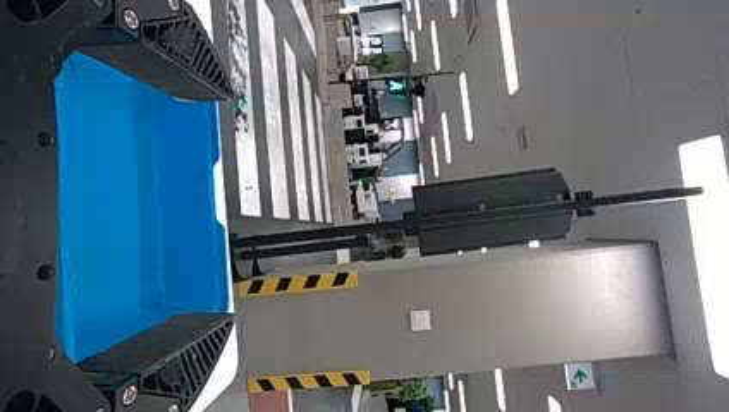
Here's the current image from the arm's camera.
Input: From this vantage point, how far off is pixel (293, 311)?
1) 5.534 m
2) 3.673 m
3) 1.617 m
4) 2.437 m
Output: 4
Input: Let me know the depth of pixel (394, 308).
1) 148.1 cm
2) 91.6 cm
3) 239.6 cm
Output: 3
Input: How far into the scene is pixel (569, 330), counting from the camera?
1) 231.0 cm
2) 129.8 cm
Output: 1
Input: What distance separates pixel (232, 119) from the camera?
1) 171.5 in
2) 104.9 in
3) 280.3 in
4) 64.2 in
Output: 2
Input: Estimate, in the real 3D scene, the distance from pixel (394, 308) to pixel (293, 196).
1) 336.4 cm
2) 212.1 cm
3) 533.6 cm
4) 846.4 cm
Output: 2
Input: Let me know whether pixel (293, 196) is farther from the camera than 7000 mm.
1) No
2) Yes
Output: 1
